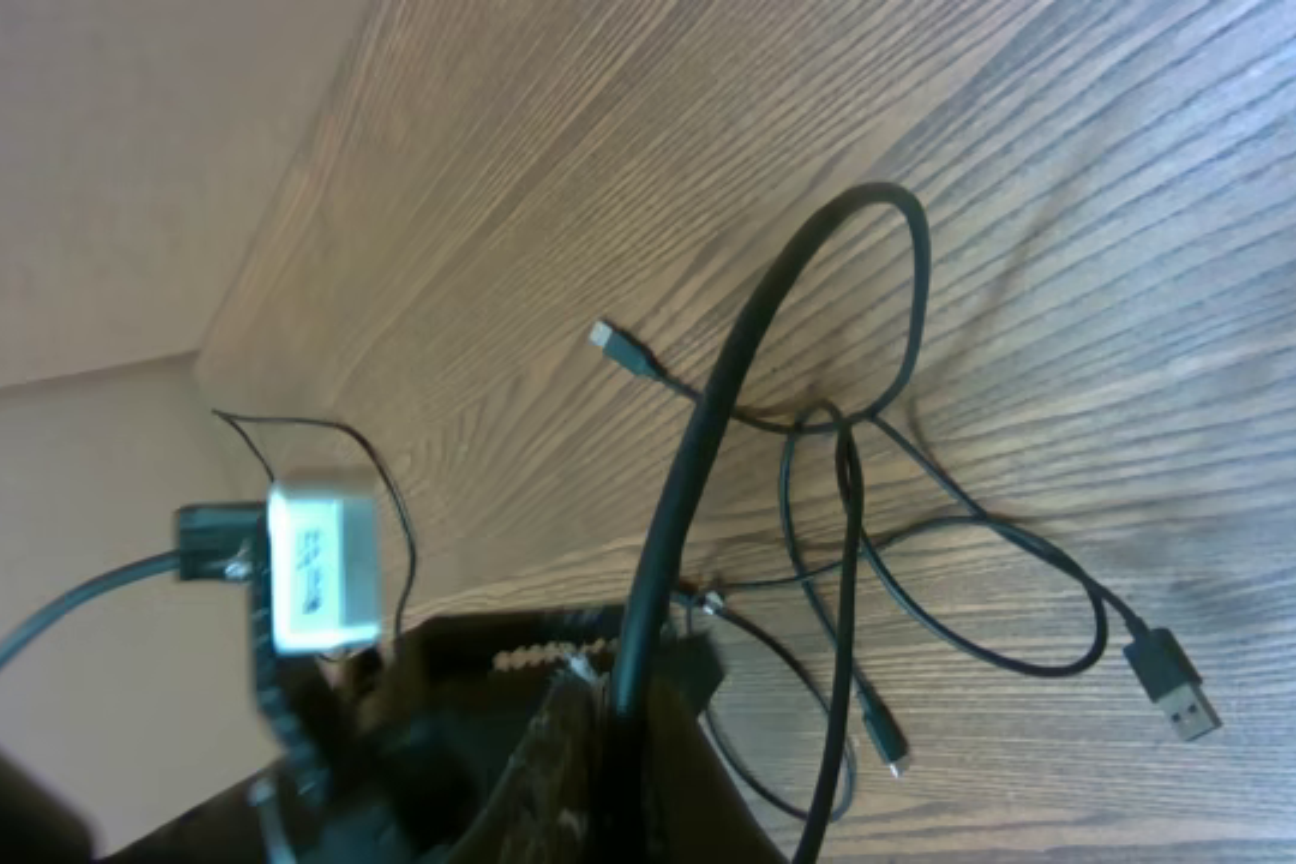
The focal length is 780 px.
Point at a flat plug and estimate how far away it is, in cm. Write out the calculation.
Location: (1170, 680)
Endpoints: (1139, 629), (1203, 736)
Span in pixels = √((1203 − 1139)² + (736 − 629)²) = 125 px
Actual span ≈ 4.1 cm
Distance from the camera = focal length × actual span ÷ span in pixels = 780 × 4.1 ÷ 125 = 25.6 cm
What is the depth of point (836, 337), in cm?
33.0
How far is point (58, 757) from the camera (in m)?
0.816
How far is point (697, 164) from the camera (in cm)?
35.5
